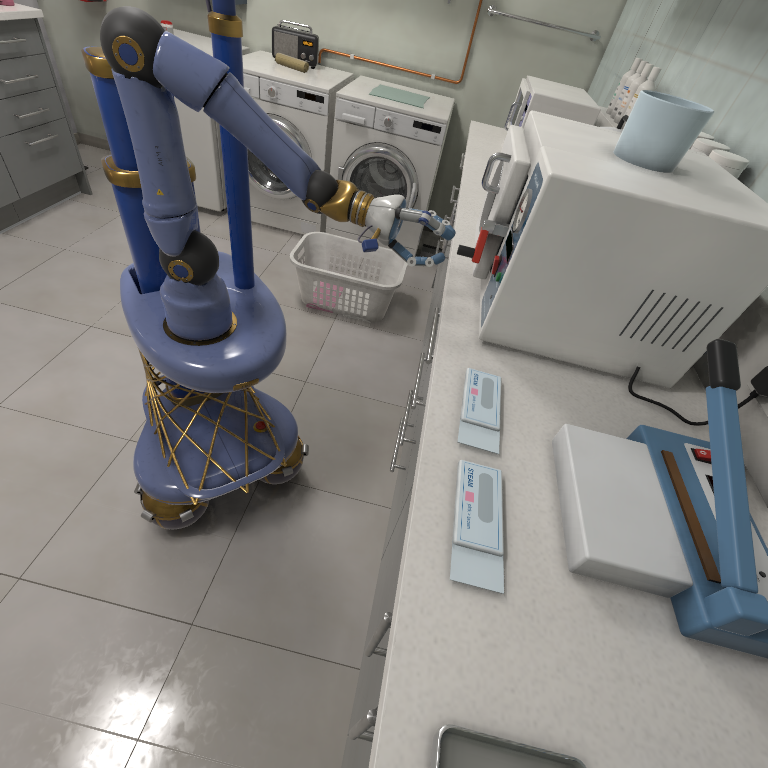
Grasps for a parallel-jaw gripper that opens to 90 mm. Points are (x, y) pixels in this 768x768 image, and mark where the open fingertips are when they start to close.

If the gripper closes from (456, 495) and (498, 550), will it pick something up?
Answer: No

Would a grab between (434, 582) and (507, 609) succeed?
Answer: No

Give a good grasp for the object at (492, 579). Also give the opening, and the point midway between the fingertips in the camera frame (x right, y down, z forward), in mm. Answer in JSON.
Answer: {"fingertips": [[444, 513], [508, 530]], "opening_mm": 80, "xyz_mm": [113, 168, 512]}

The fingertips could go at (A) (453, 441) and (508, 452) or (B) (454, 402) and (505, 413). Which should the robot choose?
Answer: B

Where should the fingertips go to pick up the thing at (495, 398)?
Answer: [[454, 403], [504, 416]]

